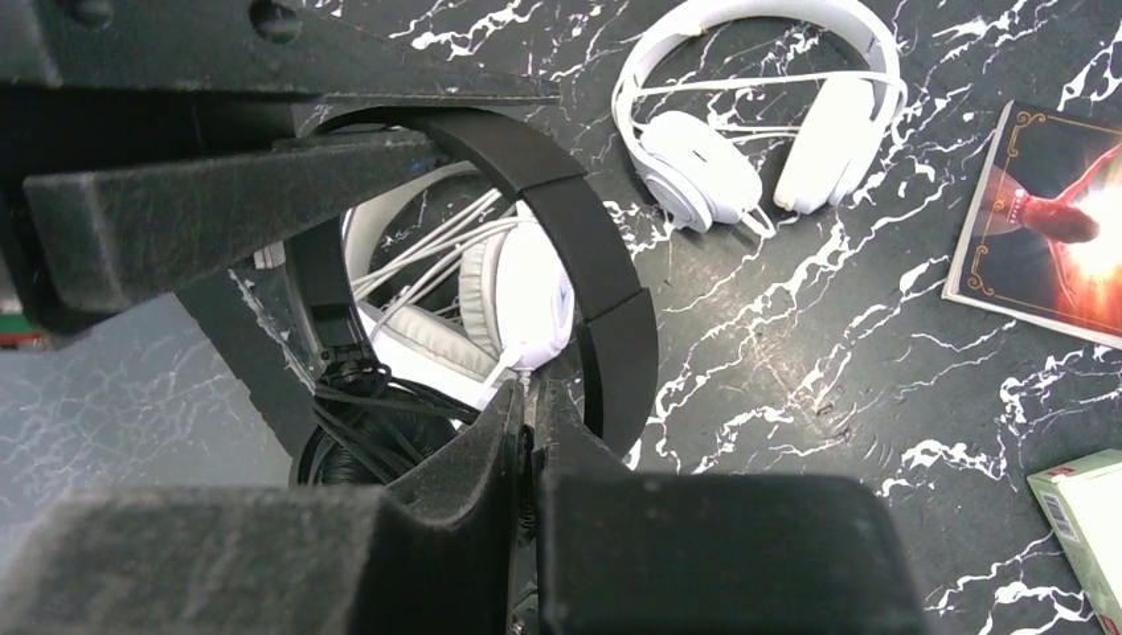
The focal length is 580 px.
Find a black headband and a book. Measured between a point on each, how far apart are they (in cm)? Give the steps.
Black headband: pixel (516, 155), depth ≈ 13.4 cm
Book: pixel (1037, 254), depth ≈ 38.5 cm
Difference across the image ≈ 33.4 cm
Depth difference = 38.5 − 13.4 = 25.1 cm
Distance = √(difference across the image² + depth difference²) = √(33.4² + 25.1²) = 41.8 cm
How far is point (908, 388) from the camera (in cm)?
40.6
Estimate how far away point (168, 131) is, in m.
0.110
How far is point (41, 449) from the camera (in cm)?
53.4
